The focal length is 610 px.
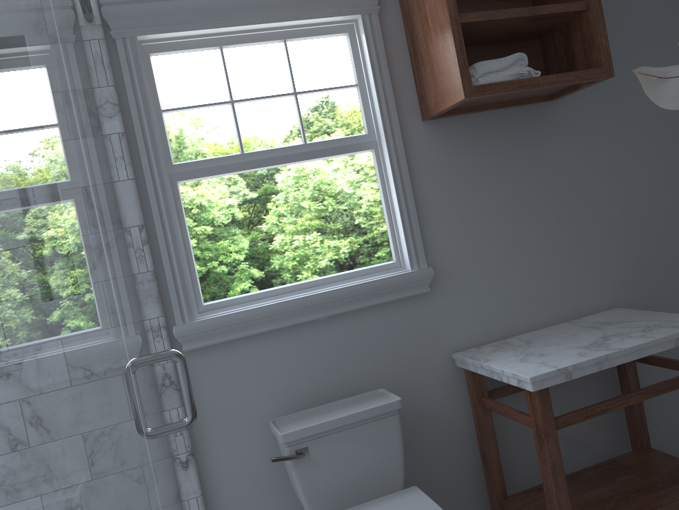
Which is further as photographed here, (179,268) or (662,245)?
(662,245)

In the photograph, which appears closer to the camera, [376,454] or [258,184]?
[376,454]

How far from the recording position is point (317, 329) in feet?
7.65

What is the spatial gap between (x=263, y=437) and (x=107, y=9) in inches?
63.3

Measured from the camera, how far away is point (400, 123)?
2.44m

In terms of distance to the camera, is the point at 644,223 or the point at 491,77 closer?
the point at 491,77

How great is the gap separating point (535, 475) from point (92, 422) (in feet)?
6.42

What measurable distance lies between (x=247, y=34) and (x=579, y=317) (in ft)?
5.97

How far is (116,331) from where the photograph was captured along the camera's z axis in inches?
46.7

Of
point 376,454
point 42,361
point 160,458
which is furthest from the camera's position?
point 376,454

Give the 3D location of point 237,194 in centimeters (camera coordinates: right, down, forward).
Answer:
(-245, -146, 1469)

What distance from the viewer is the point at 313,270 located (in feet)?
47.8

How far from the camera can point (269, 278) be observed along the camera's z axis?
14.5m

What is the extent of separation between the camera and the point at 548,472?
2021 millimetres

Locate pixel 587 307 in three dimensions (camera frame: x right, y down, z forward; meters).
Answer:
(1.09, 0.23, 2.68)

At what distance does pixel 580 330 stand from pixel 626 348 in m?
0.36

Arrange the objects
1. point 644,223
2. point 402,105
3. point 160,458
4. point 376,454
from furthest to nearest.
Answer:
point 644,223, point 402,105, point 376,454, point 160,458

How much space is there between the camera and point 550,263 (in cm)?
263

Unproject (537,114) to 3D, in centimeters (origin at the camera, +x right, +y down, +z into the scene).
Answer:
(85, -60, 262)

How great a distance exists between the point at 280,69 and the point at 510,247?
1373 centimetres

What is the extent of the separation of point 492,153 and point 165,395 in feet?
5.26

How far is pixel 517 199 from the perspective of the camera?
2.59 m

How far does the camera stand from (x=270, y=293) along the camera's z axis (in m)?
2.32
